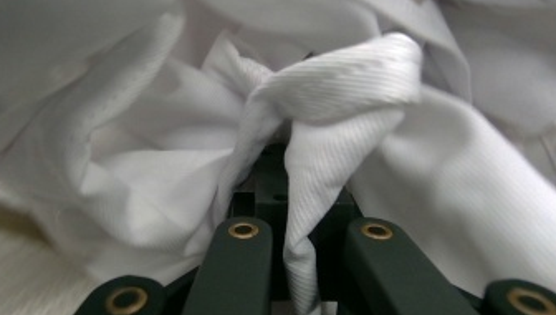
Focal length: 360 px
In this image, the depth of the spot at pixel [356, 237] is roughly 74 millimetres.
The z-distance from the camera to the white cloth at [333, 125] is 80 millimetres.
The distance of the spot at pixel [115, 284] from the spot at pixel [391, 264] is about 49 millimetres.
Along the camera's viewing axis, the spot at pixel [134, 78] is 88 millimetres out.
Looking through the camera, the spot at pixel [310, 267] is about 79 millimetres away.
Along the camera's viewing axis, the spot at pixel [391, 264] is 66 millimetres out.
